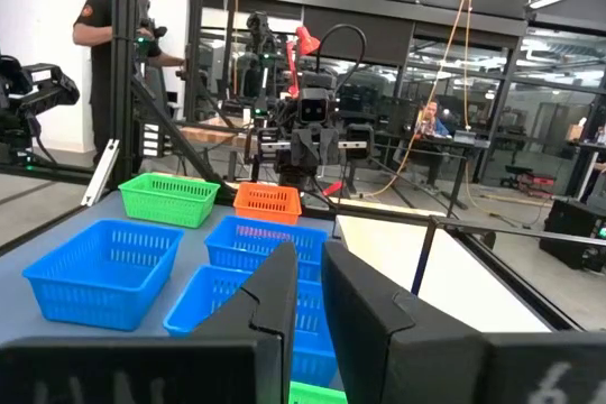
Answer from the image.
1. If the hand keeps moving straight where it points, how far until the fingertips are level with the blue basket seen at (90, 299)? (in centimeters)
About 18.5 centimeters, forward only.
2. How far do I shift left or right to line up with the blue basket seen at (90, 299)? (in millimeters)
From here, 188 millimeters to the left.
